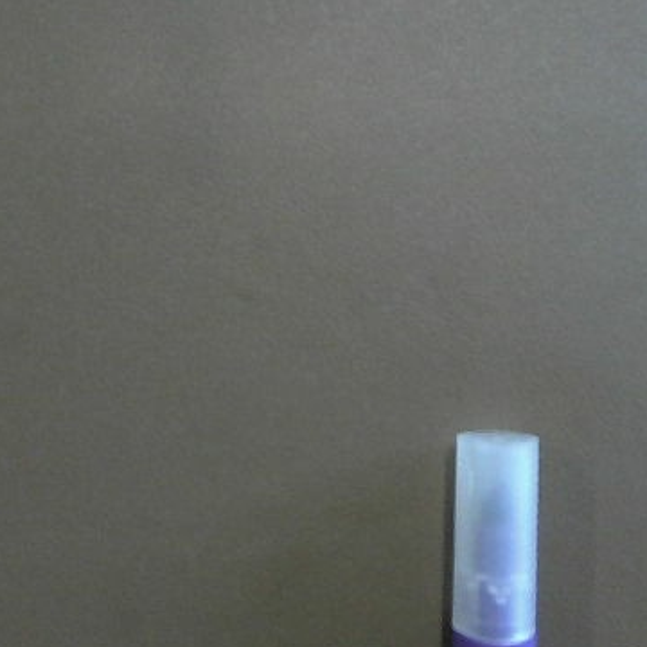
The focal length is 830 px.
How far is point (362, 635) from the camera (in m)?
0.160
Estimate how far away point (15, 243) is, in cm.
15.6
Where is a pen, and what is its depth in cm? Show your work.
Location: (495, 642)
Edge pixels: (452, 558), (538, 558)
Apparent span = 538 − 452 = 86 px
True span ≈ 1.6 cm
Depth = focal length × true span / apparent span = 830 × 1.6 / 86 = 15.4 cm
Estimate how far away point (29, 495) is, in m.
0.153
